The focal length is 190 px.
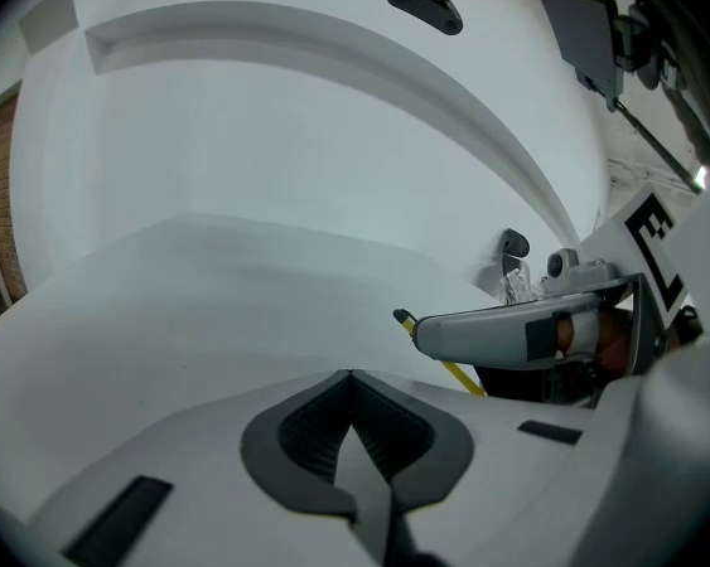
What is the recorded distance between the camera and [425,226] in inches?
33.96

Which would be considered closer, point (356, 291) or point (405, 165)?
point (356, 291)

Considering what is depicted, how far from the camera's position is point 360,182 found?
0.678 metres

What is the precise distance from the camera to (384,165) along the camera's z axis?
0.671 m

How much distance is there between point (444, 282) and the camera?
53.6 centimetres

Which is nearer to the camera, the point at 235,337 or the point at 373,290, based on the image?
the point at 235,337

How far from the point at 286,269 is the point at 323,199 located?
1.470 ft

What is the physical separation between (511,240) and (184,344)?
1.502 metres

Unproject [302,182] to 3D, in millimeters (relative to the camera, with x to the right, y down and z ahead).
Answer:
(-189, -365, 617)

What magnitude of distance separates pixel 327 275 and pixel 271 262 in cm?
10.8

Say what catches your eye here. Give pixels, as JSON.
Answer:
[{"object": "knife", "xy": [464, 379]}]

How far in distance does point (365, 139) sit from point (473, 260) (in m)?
0.935

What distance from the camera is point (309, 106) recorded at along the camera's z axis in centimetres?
49.3

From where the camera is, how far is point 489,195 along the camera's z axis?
2.917ft

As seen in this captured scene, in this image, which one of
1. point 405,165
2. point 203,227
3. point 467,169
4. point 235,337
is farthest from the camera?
point 467,169

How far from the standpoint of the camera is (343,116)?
1.773 ft

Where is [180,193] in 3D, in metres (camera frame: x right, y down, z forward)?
(-0.613, -0.318, 0.484)

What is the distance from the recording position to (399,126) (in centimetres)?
60.6
